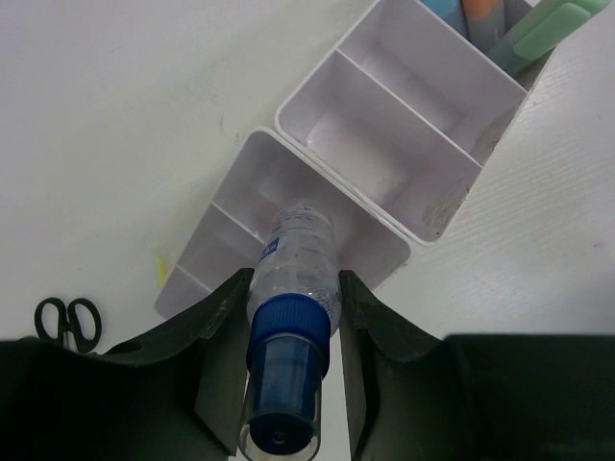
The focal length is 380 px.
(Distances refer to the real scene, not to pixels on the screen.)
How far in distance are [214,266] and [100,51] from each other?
0.21 metres

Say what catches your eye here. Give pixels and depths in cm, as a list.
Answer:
- blue cap [286, 330]: 10.0 cm
- pale lilac-white organiser [288, 182]: 18.6 cm

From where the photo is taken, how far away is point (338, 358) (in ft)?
1.07

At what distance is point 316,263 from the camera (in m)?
0.13

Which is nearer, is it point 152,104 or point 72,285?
point 152,104

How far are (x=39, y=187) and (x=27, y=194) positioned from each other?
0.043 feet

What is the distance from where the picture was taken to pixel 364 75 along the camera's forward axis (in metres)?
0.18

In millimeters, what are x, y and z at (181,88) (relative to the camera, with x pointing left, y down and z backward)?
(102, -116, -295)

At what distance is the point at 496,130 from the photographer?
0.20m

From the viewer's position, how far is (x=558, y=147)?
0.29m

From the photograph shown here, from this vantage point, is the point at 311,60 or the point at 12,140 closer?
the point at 311,60

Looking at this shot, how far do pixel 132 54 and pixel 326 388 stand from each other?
32.1 cm

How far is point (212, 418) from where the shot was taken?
0.278 feet

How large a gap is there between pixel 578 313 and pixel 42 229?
45.9 cm

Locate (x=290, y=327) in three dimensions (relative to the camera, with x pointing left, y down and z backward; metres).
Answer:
(0.005, 0.025, -0.100)

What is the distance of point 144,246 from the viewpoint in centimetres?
31.8

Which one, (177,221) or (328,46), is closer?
(328,46)

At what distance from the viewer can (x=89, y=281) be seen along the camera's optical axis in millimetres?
327
